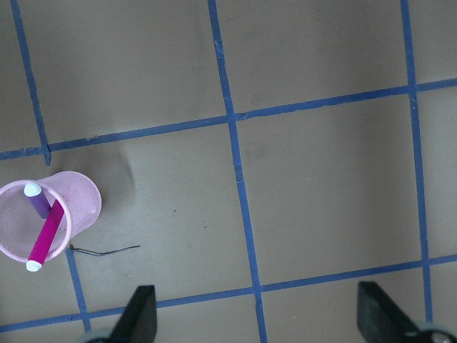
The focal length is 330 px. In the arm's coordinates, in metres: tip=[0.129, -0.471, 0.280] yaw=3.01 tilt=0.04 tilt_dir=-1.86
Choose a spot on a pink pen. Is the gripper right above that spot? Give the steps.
Pink pen: at (36, 261)
Going straight down, the gripper lands at: (238, 198)
Offset right in the picture ≈ -0.205 m
Offset up in the picture ≈ -0.038 m
Picture right, in the arm's axes = (cos(yaw), sin(yaw)) = (cos(3.01), sin(3.01)) = (-0.991, 0.131)
Picture up, in the arm's axes = (-sin(yaw), cos(yaw)) = (-0.131, -0.991)
Move = offset right × picture right + offset up × picture up = -0.205 × (-0.991, 0.131) + (-0.038) × (-0.131, -0.991) = (0.208, 0.011) m
New position = tip + move = (0.129, -0.471) + (0.208, 0.011) = (0.337, -0.460) m
Length of the move = √(0.208² + 0.011²) = 0.208 m
Lined up (within 0.02 m)? 0.208 ≥ 0.02, so no
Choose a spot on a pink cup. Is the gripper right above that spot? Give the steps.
Pink cup: at (73, 189)
Going straight down, the gripper lands at: (238, 198)
Offset right in the picture ≈ -0.194 m
Offset up in the picture ≈ 0.025 m
Picture right, in the arm's axes = (cos(yaw), sin(yaw)) = (cos(3.01), sin(3.01)) = (-0.991, 0.131)
Picture up, in the arm's axes = (-sin(yaw), cos(yaw)) = (-0.131, -0.991)
Move = offset right × picture right + offset up × picture up = -0.194 × (-0.991, 0.131) + 0.025 × (-0.131, -0.991) = (0.189, -0.050) m
New position = tip + move = (0.129, -0.471) + (0.189, -0.050) = (0.318, -0.521) m
Length of the move = √(0.189² + (-0.050)²) = 0.196 m
Lined up (within 0.02 m)? 0.196 ≥ 0.02, so no
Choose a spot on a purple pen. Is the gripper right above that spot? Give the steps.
Purple pen: at (33, 192)
Going straight down, the gripper lands at: (238, 198)
Offset right in the picture ≈ -0.212 m
Offset up in the picture ≈ 0.028 m
Picture right, in the arm's axes = (cos(yaw), sin(yaw)) = (cos(3.01), sin(3.01)) = (-0.991, 0.131)
Picture up, in the arm's axes = (-sin(yaw), cos(yaw)) = (-0.131, -0.991)
Move = offset right × picture right + offset up × picture up = -0.212 × (-0.991, 0.131) + 0.028 × (-0.131, -0.991) = (0.206, -0.056) m
New position = tip + move = (0.129, -0.471) + (0.206, -0.056) = (0.335, -0.527) m
Length of the move = √(0.206² + (-0.056)²) = 0.213 m
Lined up (within 0.02 m)? 0.213 ≥ 0.02, so no
